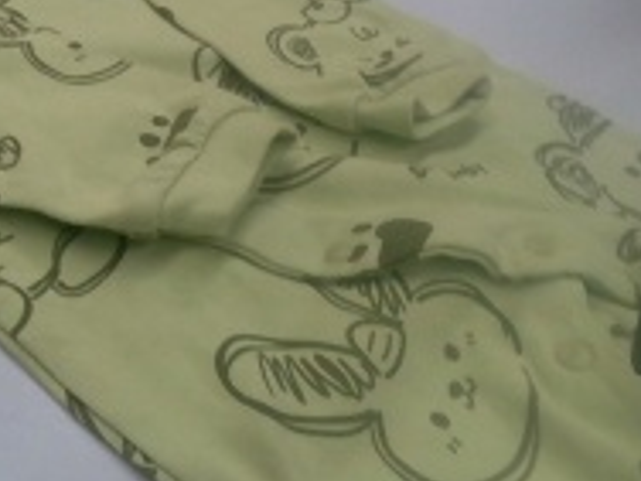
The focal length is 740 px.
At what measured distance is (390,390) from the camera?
0.678ft

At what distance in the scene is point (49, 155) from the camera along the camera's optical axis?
0.228 meters

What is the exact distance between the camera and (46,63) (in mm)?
268

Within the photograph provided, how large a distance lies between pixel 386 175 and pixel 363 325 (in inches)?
2.45

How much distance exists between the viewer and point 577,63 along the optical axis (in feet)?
1.248

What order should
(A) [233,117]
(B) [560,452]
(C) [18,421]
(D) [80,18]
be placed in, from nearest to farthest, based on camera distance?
(C) [18,421], (B) [560,452], (A) [233,117], (D) [80,18]

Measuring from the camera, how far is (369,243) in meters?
0.232

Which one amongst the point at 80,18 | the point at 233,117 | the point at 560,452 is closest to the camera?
the point at 560,452

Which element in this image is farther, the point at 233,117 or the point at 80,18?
the point at 80,18

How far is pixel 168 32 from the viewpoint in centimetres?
31.0

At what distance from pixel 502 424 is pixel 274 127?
0.364ft

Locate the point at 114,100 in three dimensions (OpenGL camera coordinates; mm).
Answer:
(-76, 51, -262)

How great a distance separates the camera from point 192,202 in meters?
0.213

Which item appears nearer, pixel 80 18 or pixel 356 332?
pixel 356 332

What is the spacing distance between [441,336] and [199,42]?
16.1 centimetres

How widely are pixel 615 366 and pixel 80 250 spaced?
15.6 centimetres

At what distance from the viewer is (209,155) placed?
9.21 inches

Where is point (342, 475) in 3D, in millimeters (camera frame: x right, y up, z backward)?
(5, -57, -185)

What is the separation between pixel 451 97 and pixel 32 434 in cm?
20.0

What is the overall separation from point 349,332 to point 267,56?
0.140 metres

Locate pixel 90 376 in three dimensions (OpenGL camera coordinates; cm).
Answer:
(-5.9, -3.5, -18.6)

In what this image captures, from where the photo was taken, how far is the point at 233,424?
0.185m

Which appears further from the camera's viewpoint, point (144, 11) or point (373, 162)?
point (144, 11)
